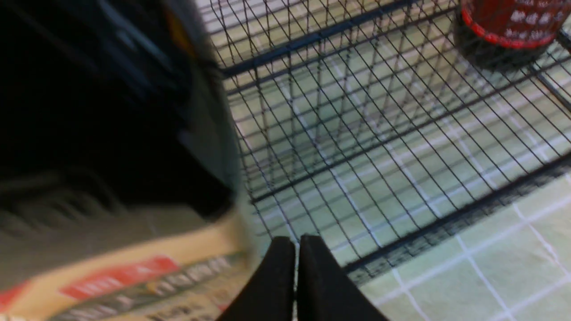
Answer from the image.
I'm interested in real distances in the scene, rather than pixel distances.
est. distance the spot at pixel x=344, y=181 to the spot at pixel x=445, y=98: 11 centimeters
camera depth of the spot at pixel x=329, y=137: 31 centimeters
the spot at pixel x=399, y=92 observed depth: 33 centimeters
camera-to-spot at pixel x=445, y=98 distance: 32 centimeters
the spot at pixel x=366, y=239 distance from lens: 27 centimeters
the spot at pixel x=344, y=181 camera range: 29 centimeters
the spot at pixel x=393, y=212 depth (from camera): 28 centimeters
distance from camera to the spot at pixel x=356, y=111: 32 centimeters
